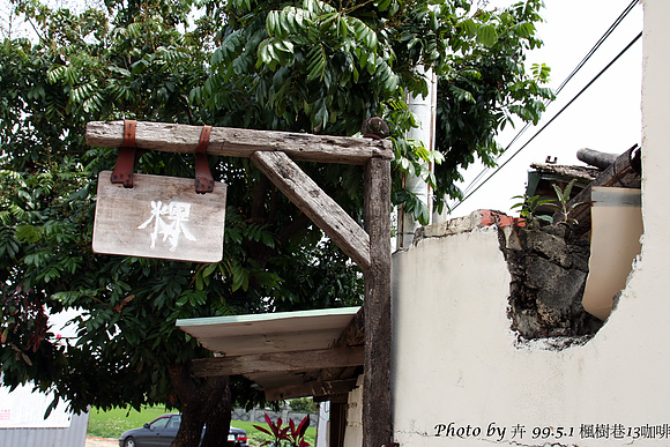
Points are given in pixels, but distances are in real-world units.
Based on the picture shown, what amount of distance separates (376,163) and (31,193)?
507 centimetres

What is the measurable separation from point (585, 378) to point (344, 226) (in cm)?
166

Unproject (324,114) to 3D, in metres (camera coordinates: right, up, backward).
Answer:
(-0.09, 0.88, -4.99)

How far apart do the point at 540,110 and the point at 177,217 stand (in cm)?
500

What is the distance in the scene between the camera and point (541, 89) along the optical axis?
7.06m

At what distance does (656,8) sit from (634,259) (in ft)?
3.23

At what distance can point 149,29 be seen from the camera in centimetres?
706

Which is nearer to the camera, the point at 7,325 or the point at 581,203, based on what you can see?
the point at 581,203

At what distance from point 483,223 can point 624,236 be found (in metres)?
0.60

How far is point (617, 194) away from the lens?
2.61 m

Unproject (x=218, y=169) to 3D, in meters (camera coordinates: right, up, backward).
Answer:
(-1.39, 0.65, -7.35)

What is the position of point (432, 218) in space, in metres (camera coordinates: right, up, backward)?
(1.25, 0.06, -7.89)

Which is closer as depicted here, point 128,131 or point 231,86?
point 128,131

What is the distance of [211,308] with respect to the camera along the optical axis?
19.9 ft

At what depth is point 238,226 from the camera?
6287mm

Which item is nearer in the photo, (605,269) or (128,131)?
(605,269)

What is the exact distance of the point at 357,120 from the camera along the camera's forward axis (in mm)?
5528

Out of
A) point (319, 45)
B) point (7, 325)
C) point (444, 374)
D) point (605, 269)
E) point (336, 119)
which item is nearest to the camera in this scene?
point (605, 269)

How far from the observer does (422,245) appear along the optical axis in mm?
3306

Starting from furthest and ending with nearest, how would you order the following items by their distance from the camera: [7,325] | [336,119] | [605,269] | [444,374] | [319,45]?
[7,325] > [336,119] > [319,45] > [444,374] > [605,269]

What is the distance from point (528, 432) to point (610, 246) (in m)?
0.84

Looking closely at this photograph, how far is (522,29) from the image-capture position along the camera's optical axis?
571 cm

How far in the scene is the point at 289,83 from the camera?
5.03 m
